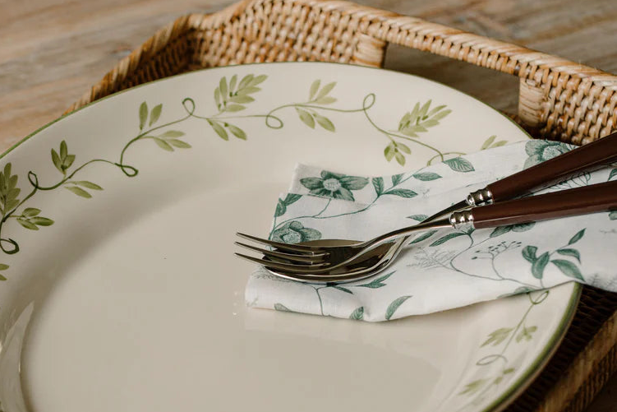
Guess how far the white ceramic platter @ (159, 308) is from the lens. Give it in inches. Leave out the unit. 29.2
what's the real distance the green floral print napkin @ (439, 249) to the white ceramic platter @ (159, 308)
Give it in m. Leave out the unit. 0.138
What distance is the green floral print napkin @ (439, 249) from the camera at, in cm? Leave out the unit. 72.8
